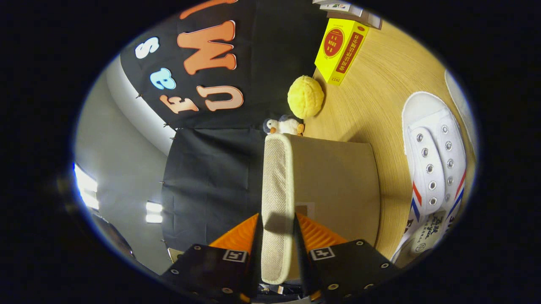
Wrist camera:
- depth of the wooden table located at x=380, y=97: 171 millimeters
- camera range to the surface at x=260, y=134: 1245 millimeters
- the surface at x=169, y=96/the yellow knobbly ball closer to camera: The yellow knobbly ball
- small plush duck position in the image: x=285, y=126
